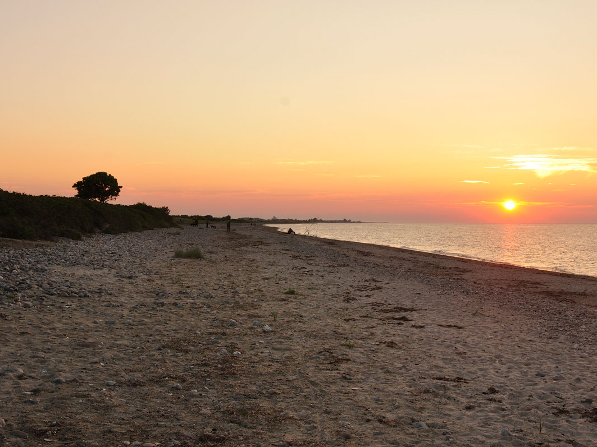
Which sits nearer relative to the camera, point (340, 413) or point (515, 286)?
point (340, 413)

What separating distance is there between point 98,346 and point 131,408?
2.96 meters

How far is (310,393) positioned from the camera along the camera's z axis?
685cm

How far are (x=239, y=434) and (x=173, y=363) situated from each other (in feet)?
9.55

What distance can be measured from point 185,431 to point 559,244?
87923mm

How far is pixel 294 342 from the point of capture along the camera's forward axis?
9718mm

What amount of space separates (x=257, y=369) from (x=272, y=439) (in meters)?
2.60

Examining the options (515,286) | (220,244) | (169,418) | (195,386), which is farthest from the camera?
(220,244)

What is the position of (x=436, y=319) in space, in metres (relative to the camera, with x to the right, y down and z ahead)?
(4.31, 3.00, 13.19)

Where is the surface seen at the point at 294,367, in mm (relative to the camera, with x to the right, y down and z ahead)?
(-85, 2749, 8077)

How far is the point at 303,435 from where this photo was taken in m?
5.42

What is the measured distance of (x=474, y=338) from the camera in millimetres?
10882

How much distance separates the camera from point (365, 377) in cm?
772

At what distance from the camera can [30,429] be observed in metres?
5.01

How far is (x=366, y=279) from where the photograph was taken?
22.3 metres

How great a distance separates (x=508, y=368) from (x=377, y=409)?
375cm

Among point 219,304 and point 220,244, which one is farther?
point 220,244

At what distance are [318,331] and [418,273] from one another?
17.3 meters

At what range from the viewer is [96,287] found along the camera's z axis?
46.2ft

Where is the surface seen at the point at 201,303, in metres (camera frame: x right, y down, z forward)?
(-3.04, 2.52, 13.33)

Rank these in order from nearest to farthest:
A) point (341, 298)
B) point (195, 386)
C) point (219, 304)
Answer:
point (195, 386)
point (219, 304)
point (341, 298)

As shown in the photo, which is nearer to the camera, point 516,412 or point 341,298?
point 516,412

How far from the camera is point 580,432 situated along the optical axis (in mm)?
5872
